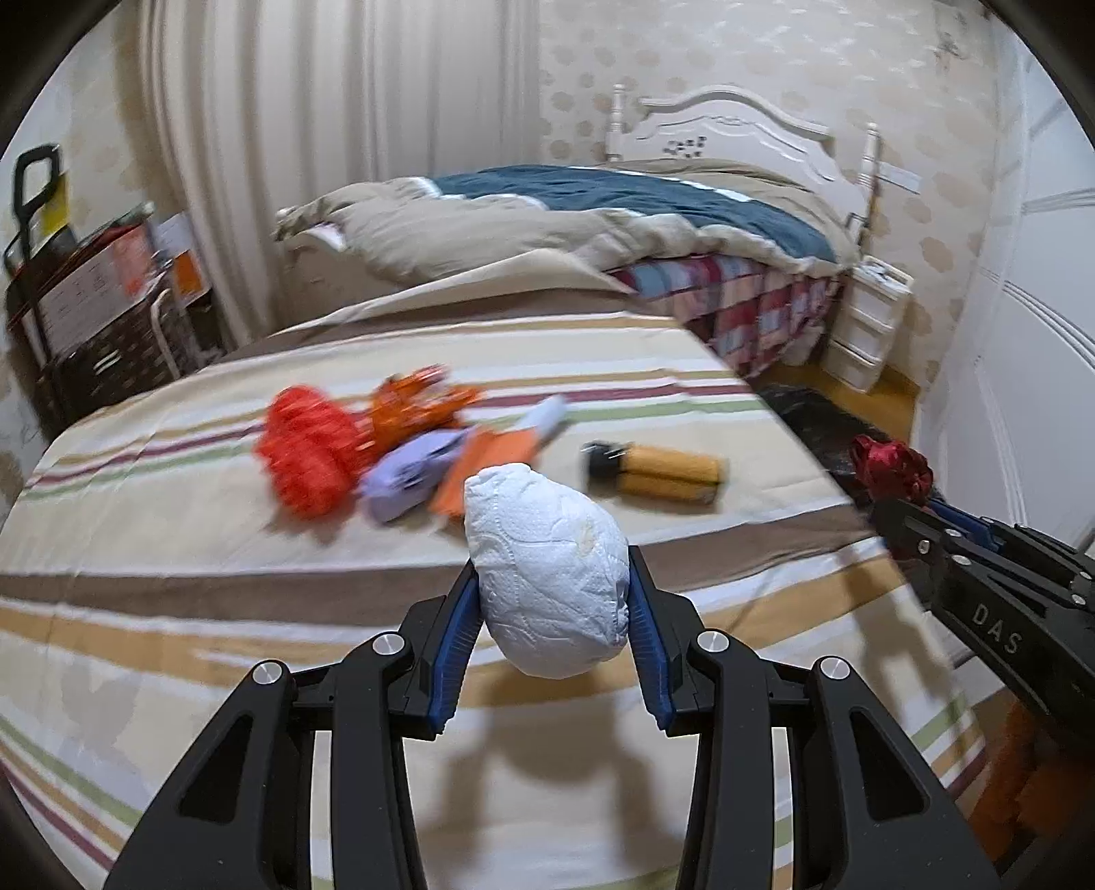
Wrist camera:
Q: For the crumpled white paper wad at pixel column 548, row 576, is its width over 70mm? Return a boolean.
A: false
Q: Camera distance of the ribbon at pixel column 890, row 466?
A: approximately 13.6cm
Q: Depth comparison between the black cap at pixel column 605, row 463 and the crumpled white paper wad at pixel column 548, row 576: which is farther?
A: the black cap
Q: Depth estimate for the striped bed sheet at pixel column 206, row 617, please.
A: approximately 14.1cm
